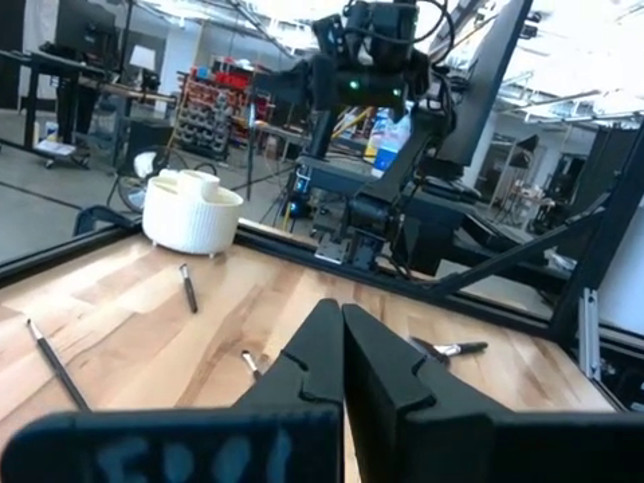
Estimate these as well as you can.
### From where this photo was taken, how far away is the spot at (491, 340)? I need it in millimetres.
The camera is 504 mm from the spot at (491, 340).

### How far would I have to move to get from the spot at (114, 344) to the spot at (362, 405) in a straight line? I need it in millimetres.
Around 303 mm.

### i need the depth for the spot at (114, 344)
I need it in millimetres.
It's about 328 mm away.

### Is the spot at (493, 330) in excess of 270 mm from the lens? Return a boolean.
True

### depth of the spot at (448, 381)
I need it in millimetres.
It's 68 mm away.

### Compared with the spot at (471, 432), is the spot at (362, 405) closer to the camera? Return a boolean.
False

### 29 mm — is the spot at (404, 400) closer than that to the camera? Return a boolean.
False

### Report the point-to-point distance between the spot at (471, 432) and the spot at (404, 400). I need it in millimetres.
I get 20 mm.

